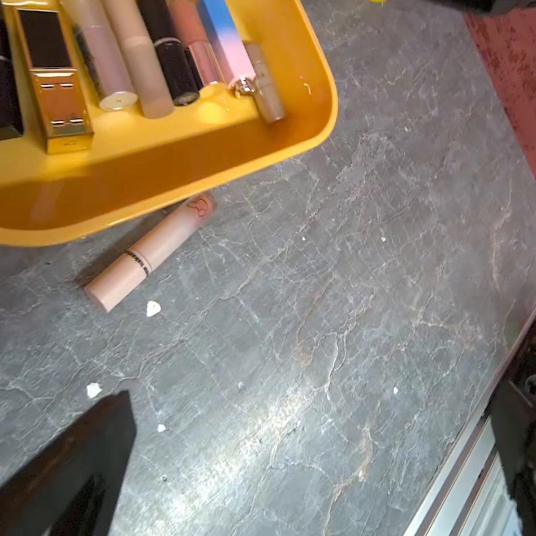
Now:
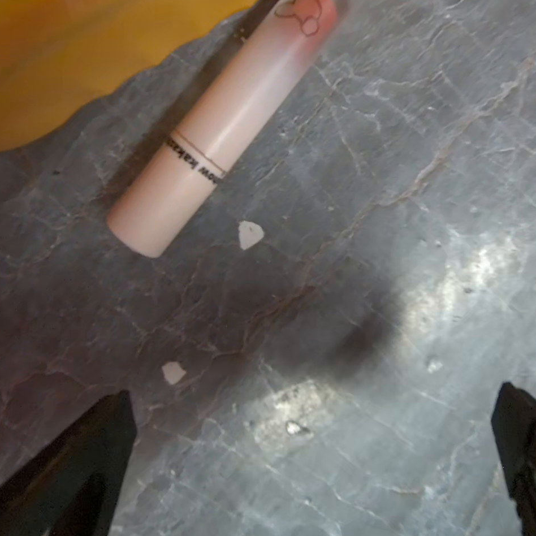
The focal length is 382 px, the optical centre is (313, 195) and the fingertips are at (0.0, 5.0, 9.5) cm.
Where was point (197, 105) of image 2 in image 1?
[144, 238]
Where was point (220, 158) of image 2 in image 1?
[153, 263]
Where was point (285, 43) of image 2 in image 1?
[190, 217]
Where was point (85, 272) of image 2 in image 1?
[50, 323]
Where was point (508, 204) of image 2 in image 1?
[279, 304]
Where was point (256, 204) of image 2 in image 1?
[158, 292]
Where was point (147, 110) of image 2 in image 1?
[108, 237]
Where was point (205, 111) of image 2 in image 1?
[149, 240]
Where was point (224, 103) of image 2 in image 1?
[159, 238]
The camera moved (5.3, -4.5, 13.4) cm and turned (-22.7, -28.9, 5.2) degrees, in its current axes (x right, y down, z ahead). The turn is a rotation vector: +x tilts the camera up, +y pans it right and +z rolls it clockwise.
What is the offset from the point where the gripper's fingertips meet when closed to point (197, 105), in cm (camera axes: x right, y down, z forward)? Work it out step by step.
In image 1: (144, 238)
Lens distortion: small
Without the rotation = (144, 238) rotated by (22.7, 28.9, -5.2) degrees = (344, 89)
Parallax in x = 344 - 197 = 147 px
Pixels from centre = 344 - 313 = 31 px
Depth = (focal length · move right - pixels from centre · move ahead) / parallax = (382 · 5.3 - 31 · 13.4) / 147 = (2024.6 - 415.4) / 147 = 1609.2 / 147 = 10.9 cm
Right of the camera ≈ -3.3 cm
Down from the camera ≈ -2.4 cm
Offset = (right, down, depth) - fingertips = (-3.3, -2.4, 10.9) - (0.0, 5.0, 9.5) = (-3.3, -7.4, 1.4) cm
Between the fingers? no
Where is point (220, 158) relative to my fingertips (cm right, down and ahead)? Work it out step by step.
In image 1: (153, 263)
Lens distortion: small
Without the rotation = (153, 263) rotated by (22.7, 28.9, -5.2) degrees = (356, 112)
Parallax in x = 356 - 220 = 136 px
Pixels from centre = 356 - 313 = 43 px
Depth = (focal length · move right - pixels from centre · move ahead) / parallax = (382 · 5.3 - 43 · 13.4) / 136 = (2024.6 - 576.2) / 136 = 1448.4 / 136 = 10.7 cm
Right of the camera = (x - centre x) · depth / focal length = (220 - 313) · 10.7 / 382 = -2.6 cm
Down from the camera = (y - centre y) · depth / focal length = (158 - 195) · 10.7 / 382 = -1.0 cm
Offset = (right, down, depth) - fingertips = (-2.6, -1.0, 10.7) - (0.0, 5.0, 9.5) = (-2.6, -6.0, 1.2) cm
Between the fingers? no
